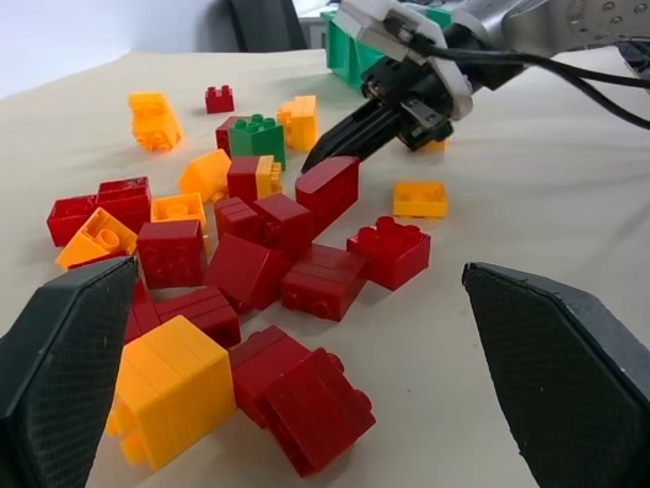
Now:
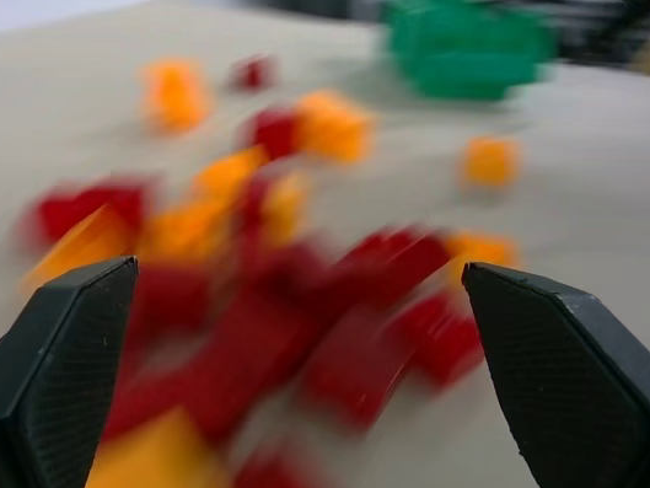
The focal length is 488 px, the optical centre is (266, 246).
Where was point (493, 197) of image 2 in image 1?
[428, 158]
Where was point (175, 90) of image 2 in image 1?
[152, 113]
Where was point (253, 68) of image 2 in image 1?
[216, 92]
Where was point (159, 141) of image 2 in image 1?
[144, 158]
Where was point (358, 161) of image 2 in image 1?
hidden
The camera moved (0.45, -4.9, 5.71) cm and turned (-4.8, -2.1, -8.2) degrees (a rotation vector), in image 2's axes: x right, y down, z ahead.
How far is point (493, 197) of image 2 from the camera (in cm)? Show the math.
Same point in image 1: (428, 158)
Lens distortion: small
With the camera's turn undone = (428, 158) rotated by (4.8, 2.1, 8.2) degrees = (465, 140)
Disparity in y = 140 - 197 = -57 px
Pixels from centre = 140 - 246 = -106 px
Depth = (focal length * move down - pixels from centre * move ahead) / disparity = (488 * (-4.9) - (-106) * 5.71) / (-57) = (-2391.2 - (-605.26)) / (-57) = -1785.94 / (-57) = 31.3 cm
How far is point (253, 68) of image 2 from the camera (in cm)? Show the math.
Same point in image 1: (216, 92)
Lens distortion: small
With the camera's turn undone = (216, 92) rotated by (4.8, 2.1, 8.2) degrees = (259, 42)
Disparity in y = 42 - 68 = -26 px
Pixels from centre = 42 - 246 = -204 px
Depth = (focal length * move down - pixels from centre * move ahead) / disparity = (488 * (-4.9) - (-204) * 5.71) / (-26) = (-2391.2 - (-1164.84)) / (-26) = -1226.36 / (-26) = 47.2 cm
